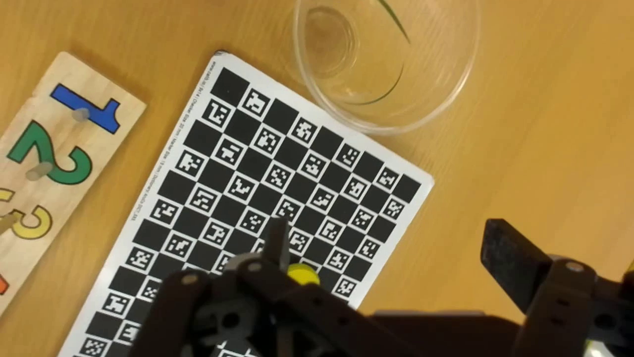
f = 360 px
Camera distance of the point at (601, 223)? (in centimeters) Answer: 41.4 centimeters.
depth of the point at (39, 66)
(in centimeters) Answer: 22.0 centimeters.
What distance separates the point at (394, 43) from the camera? (in centimeters) Answer: 28.1 centimeters.
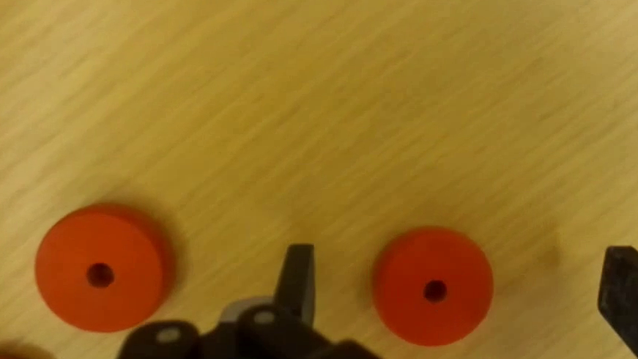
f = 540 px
Camera distance of the point at (104, 352)? (in centimeters) Answer: 17.1 centimeters.
depth of the point at (145, 215)
(in centimeters) Answer: 16.4 centimeters.
What distance separates the point at (565, 156) from the camera? (in centimeters) Answer: 16.3 centimeters.
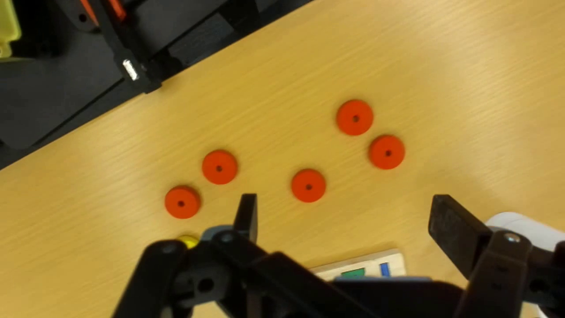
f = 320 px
Camera distance of the point at (350, 253)? (in centimeters) Answer: 38.1 centimeters.
depth of the point at (271, 30)
(in centimeters) Answer: 31.6 centimeters.
What distance separates the point at (538, 236) from the camera? (in centimeters) Answer: 33.6 centimeters.
